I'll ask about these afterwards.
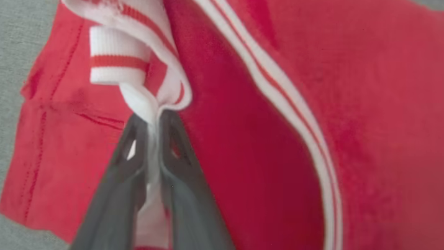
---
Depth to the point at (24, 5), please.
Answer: 17.8 cm
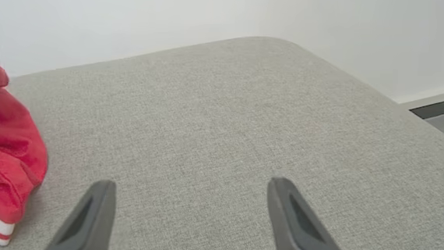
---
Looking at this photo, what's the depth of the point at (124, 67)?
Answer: 48.3 cm
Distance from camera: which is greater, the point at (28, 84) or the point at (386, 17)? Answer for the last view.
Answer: The point at (386, 17)
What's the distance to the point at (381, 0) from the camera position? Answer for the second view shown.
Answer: 81.3 cm
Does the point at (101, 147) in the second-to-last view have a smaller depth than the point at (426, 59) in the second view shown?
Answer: Yes
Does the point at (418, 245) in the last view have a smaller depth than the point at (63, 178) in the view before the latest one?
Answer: No
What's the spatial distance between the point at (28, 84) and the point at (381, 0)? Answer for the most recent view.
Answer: 68.7 cm
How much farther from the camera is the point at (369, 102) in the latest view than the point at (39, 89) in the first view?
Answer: 22.7 cm
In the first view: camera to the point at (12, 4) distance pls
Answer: 18.0 cm
